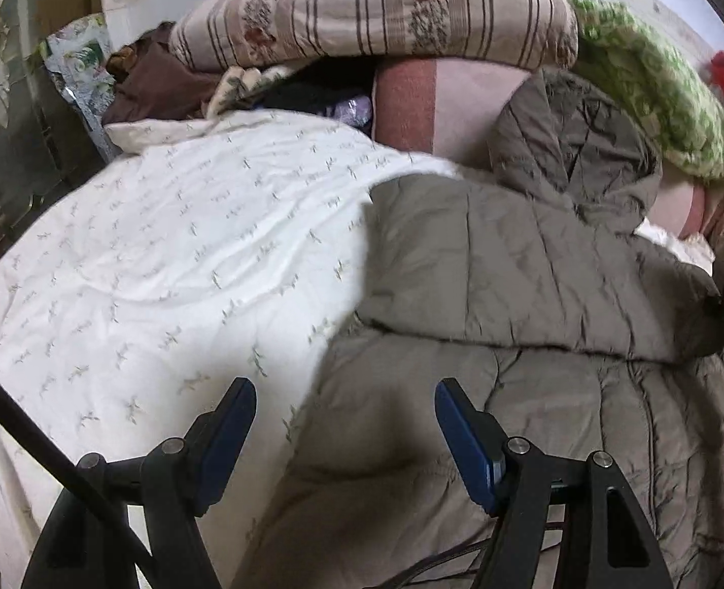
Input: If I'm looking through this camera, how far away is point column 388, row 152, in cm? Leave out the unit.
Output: 45.7
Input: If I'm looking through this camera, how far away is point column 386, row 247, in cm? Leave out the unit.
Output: 22.6
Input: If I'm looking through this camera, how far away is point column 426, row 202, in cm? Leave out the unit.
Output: 24.4
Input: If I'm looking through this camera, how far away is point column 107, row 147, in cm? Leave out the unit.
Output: 58.9
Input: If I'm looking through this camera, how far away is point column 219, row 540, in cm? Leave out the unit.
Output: 12.1
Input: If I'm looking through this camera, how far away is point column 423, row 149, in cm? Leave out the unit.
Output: 47.8
